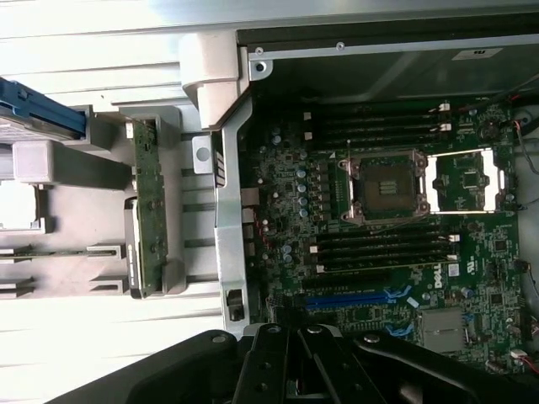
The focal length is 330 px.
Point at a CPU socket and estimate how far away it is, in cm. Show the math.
Pixel: (386, 181)
Opposite edges: (348, 190), (424, 185)
Span in pixels = √((424 - 348)² + (190 - 185)²) = 76 px
Actual span ≈ 8.2 cm
Depth = focal length · actual span / span in pixels = 330 · 8.2 / 76 = 35.6 cm
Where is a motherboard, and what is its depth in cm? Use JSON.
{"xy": [381, 206], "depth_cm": 35.2}
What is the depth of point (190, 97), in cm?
22.4
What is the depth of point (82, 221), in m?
0.362
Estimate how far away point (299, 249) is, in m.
0.353
